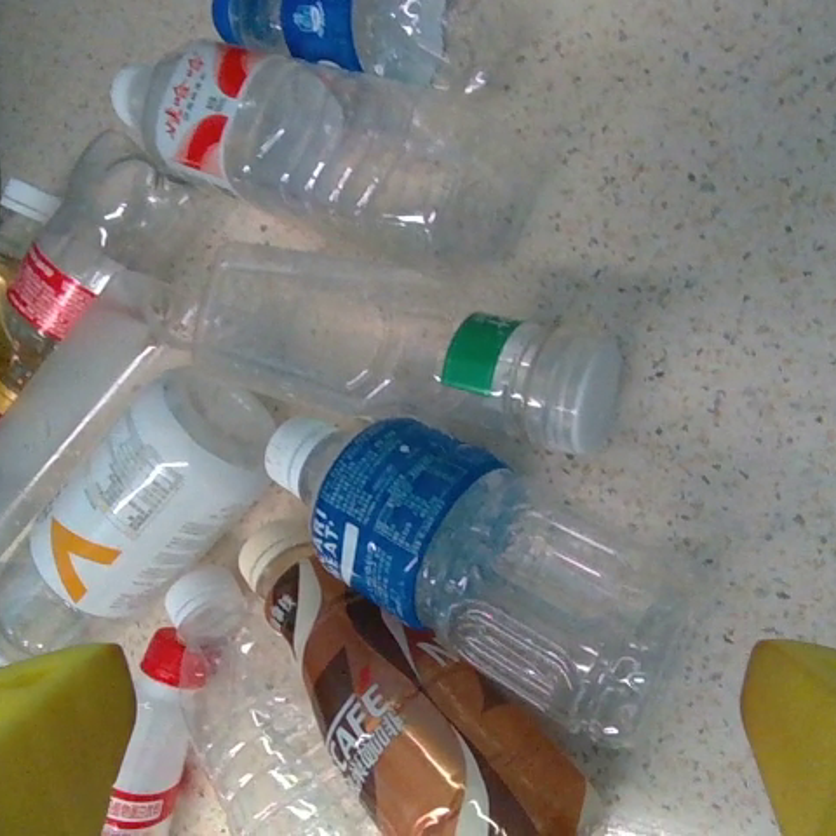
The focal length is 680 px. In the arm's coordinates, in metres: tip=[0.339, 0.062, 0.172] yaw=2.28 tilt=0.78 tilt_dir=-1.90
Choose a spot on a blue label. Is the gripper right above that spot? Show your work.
Blue label: at (391, 488)
Where the gripper would land: (607, 618)
Error right in the image ≈ -0.065 m
Error up in the image ≈ 0.038 m
Image right, in the arm's axes = (cos(yaw), sin(yaw)) = (cos(2.28), sin(2.28)) = (-0.651, 0.759)
Image up, in the arm's axes = (-sin(yaw), cos(yaw)) = (-0.759, -0.651)
Move = error right · image right + error up · image up = -0.065 · (-0.651, 0.759) + 0.038 · (-0.759, -0.651) = (0.013, -0.074) m
Goal = tip + move = (0.339, 0.062) + (0.013, -0.074) = (0.352, -0.012) m
Length of the move = √(0.013² + (-0.074)²) = 0.075 m
Lined up (within 0.02 m)? 0.075 ≥ 0.02, so no
